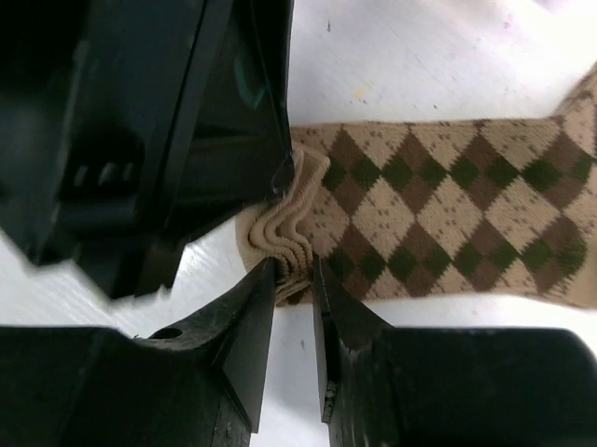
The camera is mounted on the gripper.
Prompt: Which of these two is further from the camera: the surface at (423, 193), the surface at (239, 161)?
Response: the surface at (423, 193)

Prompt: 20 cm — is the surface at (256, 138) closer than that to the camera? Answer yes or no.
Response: yes

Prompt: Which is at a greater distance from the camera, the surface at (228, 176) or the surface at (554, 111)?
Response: the surface at (554, 111)

